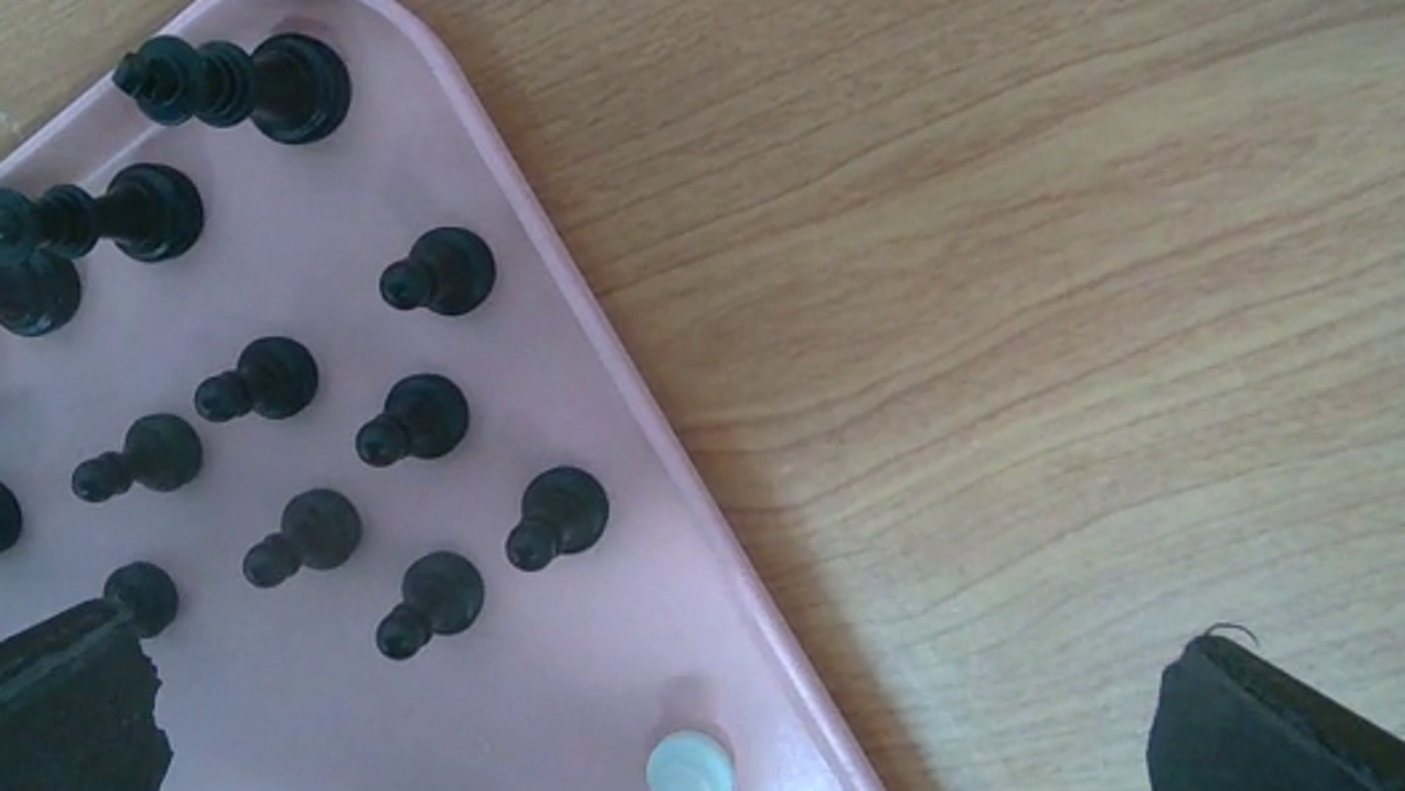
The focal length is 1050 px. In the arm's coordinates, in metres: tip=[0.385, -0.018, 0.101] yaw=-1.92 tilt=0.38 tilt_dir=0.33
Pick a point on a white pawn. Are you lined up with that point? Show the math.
White pawn: pixel (693, 778)
Where the gripper would land: (791, 429)
Error right in the image ≈ -0.014 m
Error up in the image ≈ -0.064 m
Image right, in the arm's axes = (cos(yaw), sin(yaw)) = (cos(-1.92), sin(-1.92)) = (-0.342, -0.940)
Image up, in the arm's axes = (-sin(yaw), cos(yaw)) = (0.940, -0.342)
Move = error right · image right + error up · image up = -0.014 · (-0.342, -0.940) + (-0.064) · (0.940, -0.342) = (-0.055, 0.035) m
Goal = tip + move = (0.385, -0.018) + (-0.055, 0.035) = (0.330, 0.017) m
Length of the move = √((-0.055)² + 0.035²) = 0.065 m
Lined up (within 0.02 m)? 0.065 ≥ 0.02, so no
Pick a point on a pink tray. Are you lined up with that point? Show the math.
Pink tray: pixel (343, 786)
Where the gripper would land: (791, 429)
Error right in the image ≈ -0.089 m
Error up in the image ≈ -0.082 m
Image right, in the arm's axes = (cos(yaw), sin(yaw)) = (cos(-1.92), sin(-1.92)) = (-0.342, -0.940)
Image up, in the arm's axes = (-sin(yaw), cos(yaw)) = (0.940, -0.342)
Move = error right · image right + error up · image up = -0.089 · (-0.342, -0.940) + (-0.082) · (0.940, -0.342) = (-0.047, 0.112) m
Goal = tip + move = (0.385, -0.018) + (-0.047, 0.112) = (0.338, 0.094) m
Length of the move = √((-0.047)² + 0.112²) = 0.121 m
Lined up (within 0.02 m)? 0.121 ≥ 0.02, so no
